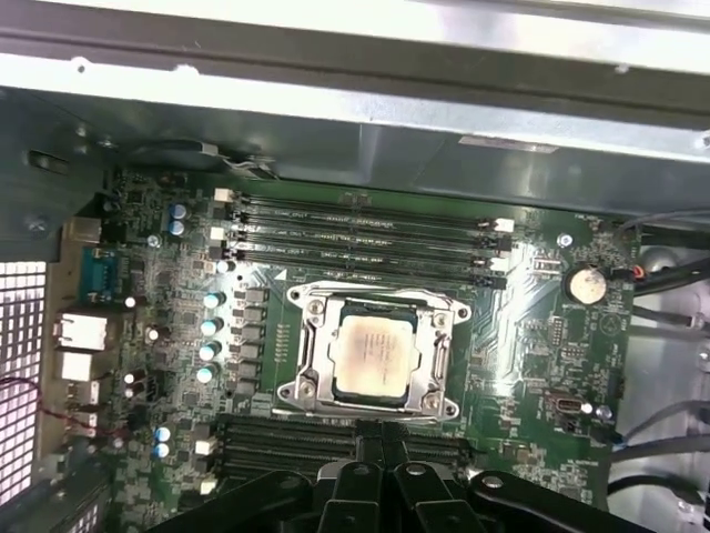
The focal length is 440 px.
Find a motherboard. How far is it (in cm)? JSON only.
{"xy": [296, 310], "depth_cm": 25.1}
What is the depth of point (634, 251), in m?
0.249
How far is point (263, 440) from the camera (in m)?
0.252
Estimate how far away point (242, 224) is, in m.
0.245
